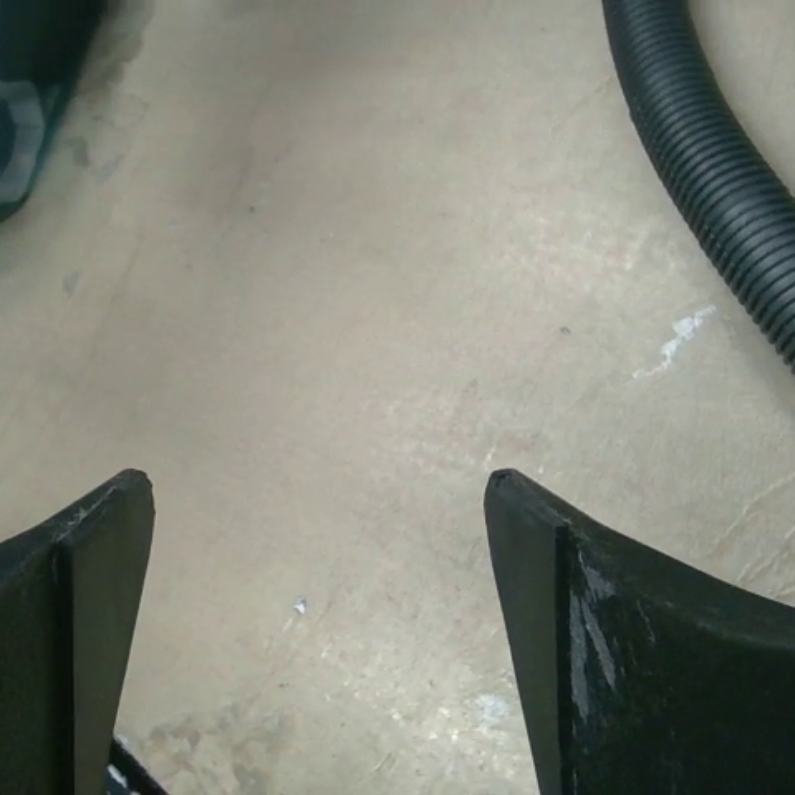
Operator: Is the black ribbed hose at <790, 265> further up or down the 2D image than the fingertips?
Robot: Up
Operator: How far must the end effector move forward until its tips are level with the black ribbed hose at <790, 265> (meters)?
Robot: Approximately 0.059 meters
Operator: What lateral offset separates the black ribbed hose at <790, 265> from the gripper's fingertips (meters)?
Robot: 0.119 meters right
